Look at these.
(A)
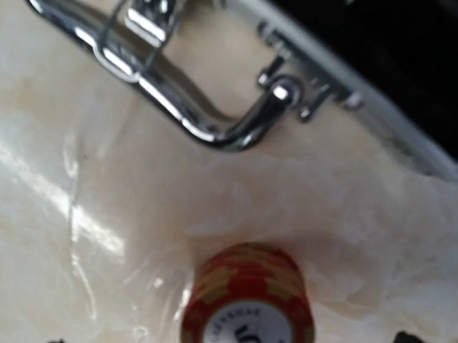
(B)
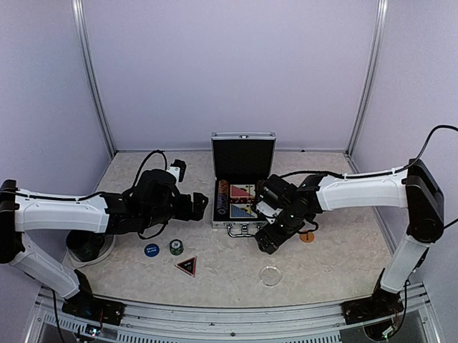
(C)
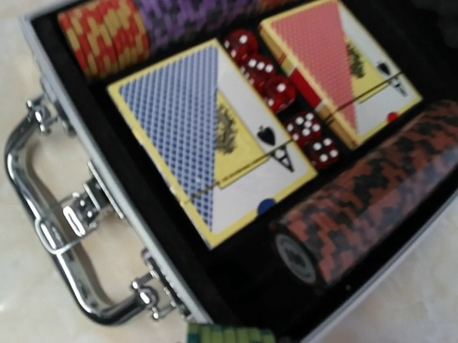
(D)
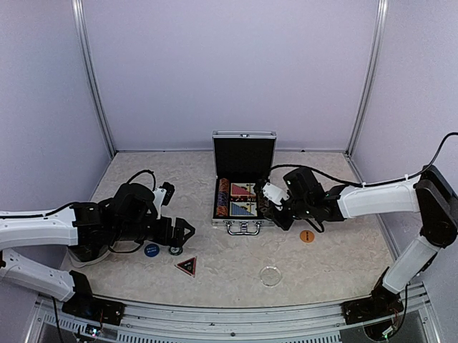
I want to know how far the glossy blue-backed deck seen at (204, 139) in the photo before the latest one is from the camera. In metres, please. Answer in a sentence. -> It's 0.168m away.
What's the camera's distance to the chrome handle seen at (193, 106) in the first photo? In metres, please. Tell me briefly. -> About 0.117m from the camera.
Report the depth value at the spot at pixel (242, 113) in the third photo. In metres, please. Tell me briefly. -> Roughly 0.178m.
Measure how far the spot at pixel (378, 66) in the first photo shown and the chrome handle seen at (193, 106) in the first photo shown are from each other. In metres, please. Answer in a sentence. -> They're about 0.058m apart.
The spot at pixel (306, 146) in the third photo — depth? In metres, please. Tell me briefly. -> Approximately 0.186m.
